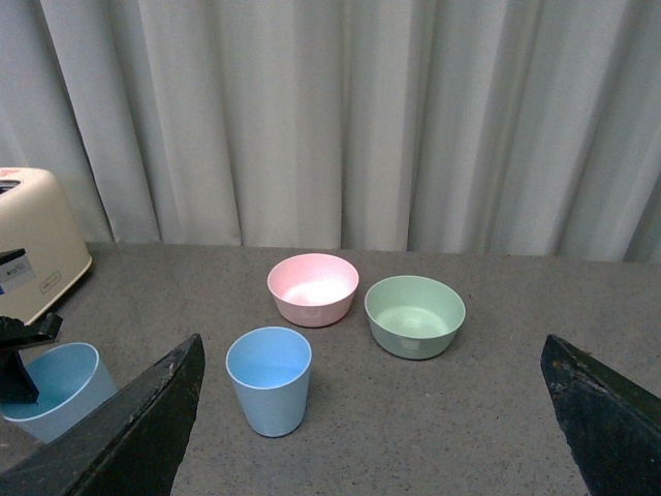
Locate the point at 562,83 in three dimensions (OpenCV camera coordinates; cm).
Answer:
(32.5, -23.9, 57.3)

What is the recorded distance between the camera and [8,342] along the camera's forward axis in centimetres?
32.2

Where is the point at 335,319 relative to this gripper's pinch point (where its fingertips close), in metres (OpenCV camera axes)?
(-0.003, 0.063, 0.430)

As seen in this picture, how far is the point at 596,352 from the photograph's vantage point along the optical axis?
49.2cm

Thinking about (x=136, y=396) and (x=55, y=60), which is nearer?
(x=136, y=396)

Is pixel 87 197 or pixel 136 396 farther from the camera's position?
pixel 87 197

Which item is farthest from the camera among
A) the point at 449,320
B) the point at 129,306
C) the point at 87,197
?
the point at 87,197

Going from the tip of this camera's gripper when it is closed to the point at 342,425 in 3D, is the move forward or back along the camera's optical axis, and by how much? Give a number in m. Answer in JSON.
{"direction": "forward", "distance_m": 0.306}

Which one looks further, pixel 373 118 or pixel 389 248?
pixel 389 248

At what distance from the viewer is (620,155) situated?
24.40 inches

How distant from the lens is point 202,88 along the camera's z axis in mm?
571

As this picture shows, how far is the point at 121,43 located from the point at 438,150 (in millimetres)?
489

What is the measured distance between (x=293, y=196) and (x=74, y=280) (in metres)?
0.346

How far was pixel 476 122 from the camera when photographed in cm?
59.9

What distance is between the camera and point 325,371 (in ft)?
1.533

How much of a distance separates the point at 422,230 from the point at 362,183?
0.143 m

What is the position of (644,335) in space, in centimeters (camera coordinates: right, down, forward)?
(40.1, 10.5, 52.0)

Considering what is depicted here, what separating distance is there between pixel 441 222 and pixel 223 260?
37.3cm

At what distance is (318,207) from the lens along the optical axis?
66.5cm

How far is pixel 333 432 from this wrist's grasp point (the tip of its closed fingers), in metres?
0.335

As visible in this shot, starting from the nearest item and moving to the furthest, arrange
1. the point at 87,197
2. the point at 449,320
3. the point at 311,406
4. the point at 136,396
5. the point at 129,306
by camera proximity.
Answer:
the point at 136,396 < the point at 311,406 < the point at 449,320 < the point at 129,306 < the point at 87,197

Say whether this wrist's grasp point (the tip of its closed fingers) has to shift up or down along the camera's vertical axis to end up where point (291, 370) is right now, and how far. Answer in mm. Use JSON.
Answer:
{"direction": "down", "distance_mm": 98}

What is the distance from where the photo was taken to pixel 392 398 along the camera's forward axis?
0.434 m

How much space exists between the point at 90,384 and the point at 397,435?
278mm

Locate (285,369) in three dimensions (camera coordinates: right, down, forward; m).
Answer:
(-0.047, 0.121, 0.427)

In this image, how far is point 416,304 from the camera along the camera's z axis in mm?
552

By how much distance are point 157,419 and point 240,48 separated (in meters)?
0.582
